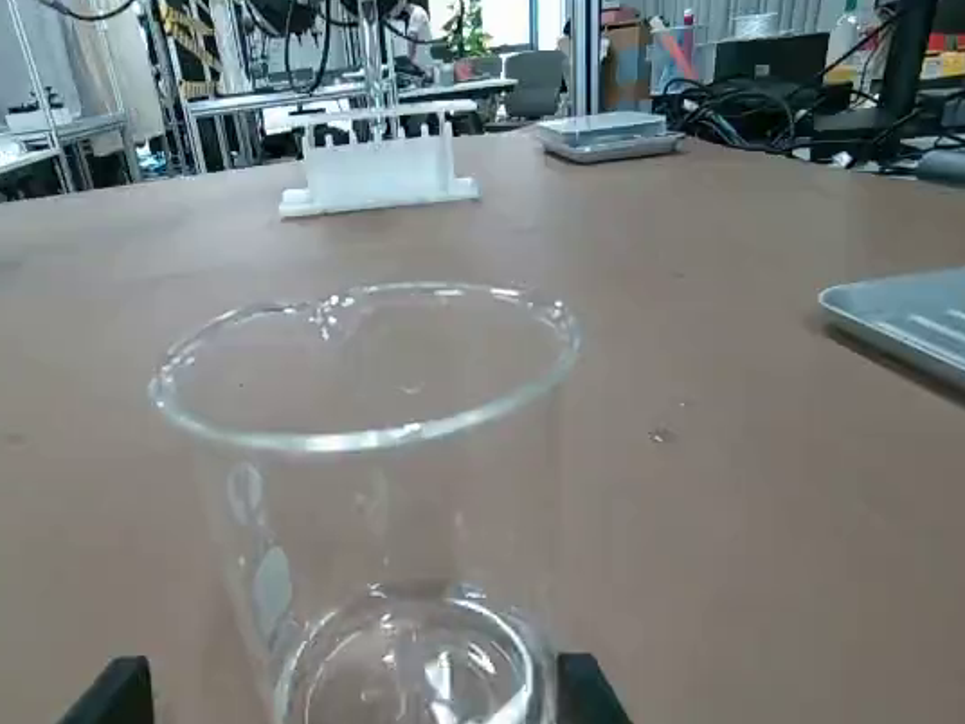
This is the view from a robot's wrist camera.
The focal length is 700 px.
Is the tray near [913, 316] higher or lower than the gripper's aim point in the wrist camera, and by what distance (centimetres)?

Up by 8 cm.

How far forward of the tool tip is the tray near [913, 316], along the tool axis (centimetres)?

Approx. 20 cm.

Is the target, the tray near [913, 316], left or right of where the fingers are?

Right.

